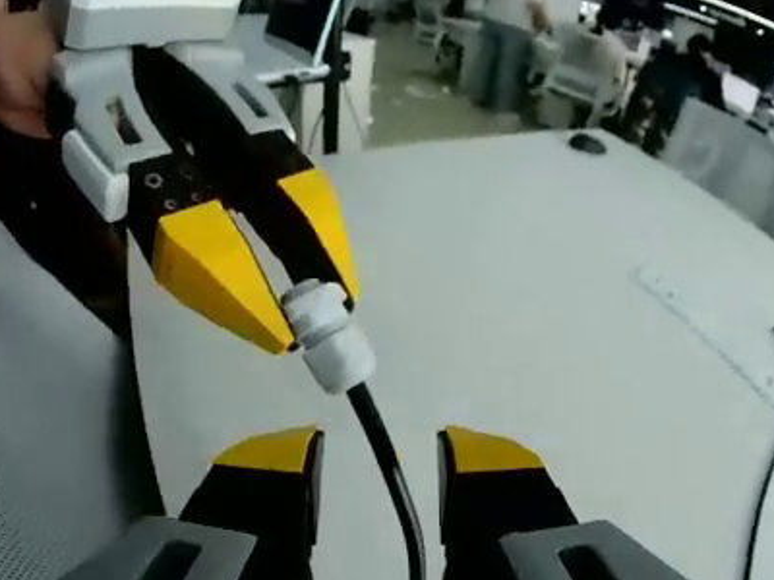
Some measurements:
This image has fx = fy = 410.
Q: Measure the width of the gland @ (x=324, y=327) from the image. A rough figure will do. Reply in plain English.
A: I'd put it at 2 centimeters.
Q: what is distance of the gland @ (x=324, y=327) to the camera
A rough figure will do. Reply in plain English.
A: Close to 11 centimeters.
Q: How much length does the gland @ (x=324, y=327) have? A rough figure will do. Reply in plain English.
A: I'd put the gland @ (x=324, y=327) at 3 centimeters.
